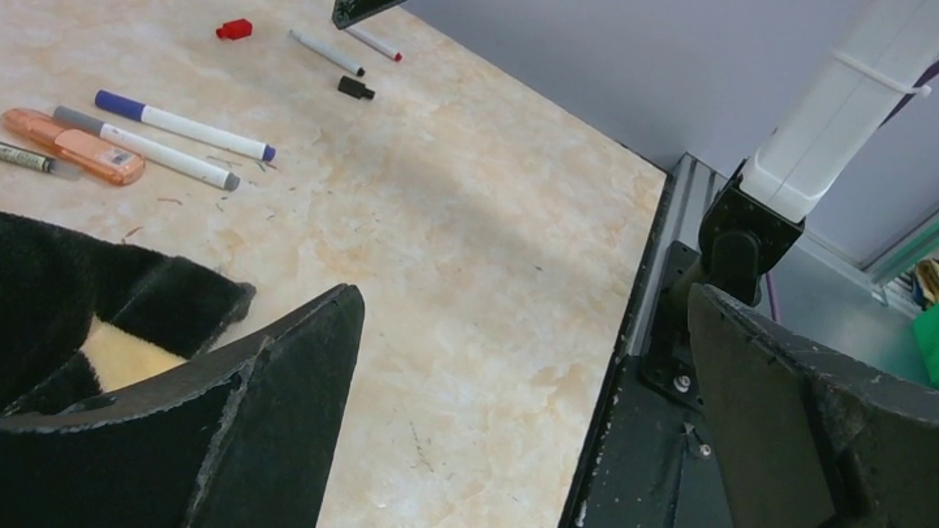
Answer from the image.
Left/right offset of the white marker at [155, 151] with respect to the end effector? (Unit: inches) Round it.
left by 10
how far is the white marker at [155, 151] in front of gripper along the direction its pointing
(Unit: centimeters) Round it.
21
